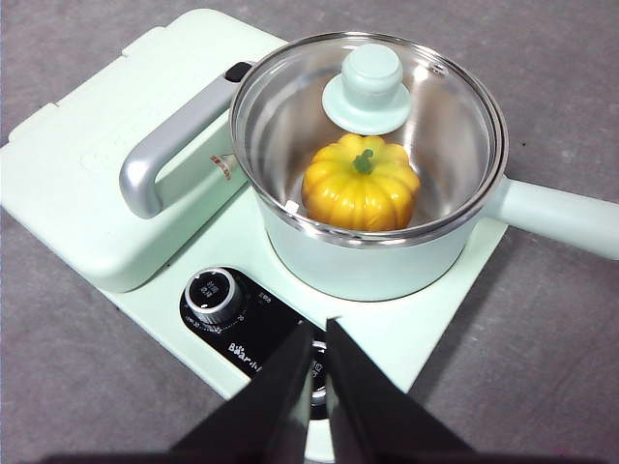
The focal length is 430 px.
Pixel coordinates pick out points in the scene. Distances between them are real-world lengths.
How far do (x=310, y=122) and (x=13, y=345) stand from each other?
11.62 inches

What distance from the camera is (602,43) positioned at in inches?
19.57

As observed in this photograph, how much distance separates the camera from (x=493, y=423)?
0.998ft

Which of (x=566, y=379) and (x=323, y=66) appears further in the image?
(x=566, y=379)

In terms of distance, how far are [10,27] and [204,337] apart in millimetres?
555

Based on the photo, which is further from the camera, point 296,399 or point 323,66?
point 323,66

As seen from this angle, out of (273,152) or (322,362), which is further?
(273,152)

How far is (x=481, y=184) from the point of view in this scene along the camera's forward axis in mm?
240

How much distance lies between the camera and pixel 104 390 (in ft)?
1.077

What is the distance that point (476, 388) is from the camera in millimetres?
316

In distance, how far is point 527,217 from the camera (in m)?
0.258

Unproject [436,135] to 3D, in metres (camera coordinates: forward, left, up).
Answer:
(0.287, -0.078, 0.062)

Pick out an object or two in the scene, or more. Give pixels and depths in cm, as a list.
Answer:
- lid (368, 92): 22.8 cm

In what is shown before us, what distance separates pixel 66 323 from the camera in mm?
356

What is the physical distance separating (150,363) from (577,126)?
1.479ft

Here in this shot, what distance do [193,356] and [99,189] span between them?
5.39 inches

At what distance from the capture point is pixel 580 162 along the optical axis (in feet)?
1.356

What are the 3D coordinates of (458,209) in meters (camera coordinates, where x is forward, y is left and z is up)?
(0.223, -0.072, 0.011)
